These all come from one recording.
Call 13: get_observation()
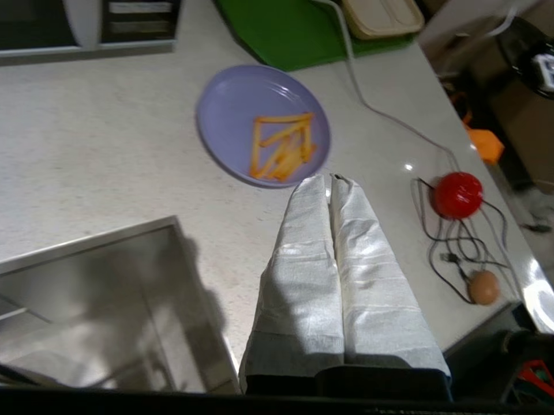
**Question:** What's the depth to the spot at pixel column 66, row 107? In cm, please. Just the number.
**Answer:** 45.8

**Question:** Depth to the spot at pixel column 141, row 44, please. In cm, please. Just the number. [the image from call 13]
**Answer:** 48.8

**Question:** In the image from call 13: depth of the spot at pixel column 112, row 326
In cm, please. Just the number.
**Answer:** 42.0

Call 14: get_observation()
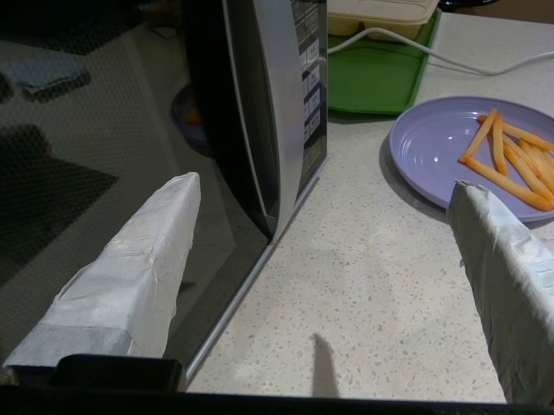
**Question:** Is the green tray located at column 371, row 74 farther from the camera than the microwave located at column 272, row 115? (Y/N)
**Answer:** Y

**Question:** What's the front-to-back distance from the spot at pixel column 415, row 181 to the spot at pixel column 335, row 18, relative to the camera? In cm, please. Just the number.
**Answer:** 23.2

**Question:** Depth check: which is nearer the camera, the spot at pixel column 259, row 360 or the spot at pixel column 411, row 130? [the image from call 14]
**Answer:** spot at pixel column 259, row 360

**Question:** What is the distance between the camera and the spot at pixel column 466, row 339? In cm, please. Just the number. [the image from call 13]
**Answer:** 57.5

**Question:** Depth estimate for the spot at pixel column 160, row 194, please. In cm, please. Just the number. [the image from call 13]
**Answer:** 46.3

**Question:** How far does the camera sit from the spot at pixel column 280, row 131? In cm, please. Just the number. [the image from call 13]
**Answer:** 54.7

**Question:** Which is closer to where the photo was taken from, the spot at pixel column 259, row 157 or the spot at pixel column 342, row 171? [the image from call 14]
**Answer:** spot at pixel column 259, row 157

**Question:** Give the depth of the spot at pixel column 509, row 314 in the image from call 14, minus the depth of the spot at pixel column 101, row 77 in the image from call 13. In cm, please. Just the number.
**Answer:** -40.6

